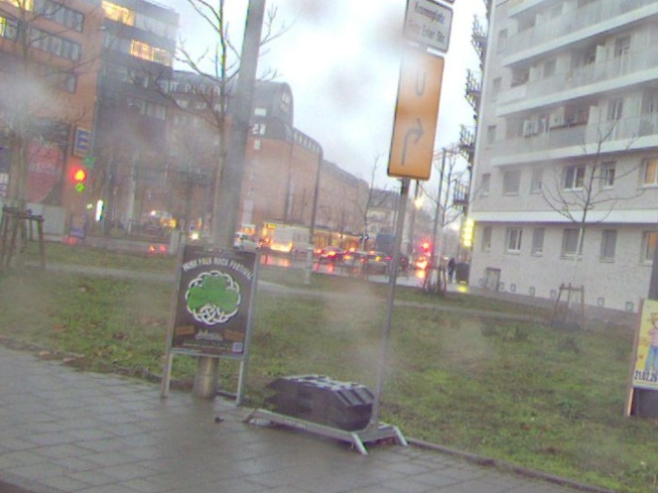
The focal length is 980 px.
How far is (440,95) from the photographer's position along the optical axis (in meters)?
7.28

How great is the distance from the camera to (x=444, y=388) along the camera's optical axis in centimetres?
1048

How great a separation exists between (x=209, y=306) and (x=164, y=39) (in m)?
5.66

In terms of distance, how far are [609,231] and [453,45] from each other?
3847cm

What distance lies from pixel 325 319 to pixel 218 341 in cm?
911

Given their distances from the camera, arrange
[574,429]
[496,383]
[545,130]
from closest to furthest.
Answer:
[574,429] → [496,383] → [545,130]

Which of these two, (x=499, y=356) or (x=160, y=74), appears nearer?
(x=160, y=74)

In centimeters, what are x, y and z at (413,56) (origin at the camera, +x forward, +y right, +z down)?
(700, 61, -130)

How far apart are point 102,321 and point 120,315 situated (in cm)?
169

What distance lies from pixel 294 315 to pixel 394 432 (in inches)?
404

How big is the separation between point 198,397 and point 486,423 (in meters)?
2.49

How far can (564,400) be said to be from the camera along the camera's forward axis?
10544mm

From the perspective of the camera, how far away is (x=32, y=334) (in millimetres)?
11247

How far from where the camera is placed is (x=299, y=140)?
7.15 metres

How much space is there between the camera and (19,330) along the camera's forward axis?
11290 millimetres

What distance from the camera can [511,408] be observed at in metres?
9.55

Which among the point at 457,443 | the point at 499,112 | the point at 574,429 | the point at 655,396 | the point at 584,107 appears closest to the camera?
the point at 457,443

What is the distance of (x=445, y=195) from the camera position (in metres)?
7.07

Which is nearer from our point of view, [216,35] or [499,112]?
[216,35]

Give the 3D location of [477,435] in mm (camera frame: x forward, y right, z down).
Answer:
(8152, 1256, 1541)

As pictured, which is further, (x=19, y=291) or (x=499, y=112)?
(x=499, y=112)

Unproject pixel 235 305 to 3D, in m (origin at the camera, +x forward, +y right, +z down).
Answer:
(8.52, -0.75, 0.48)

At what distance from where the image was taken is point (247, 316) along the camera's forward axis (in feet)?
28.1
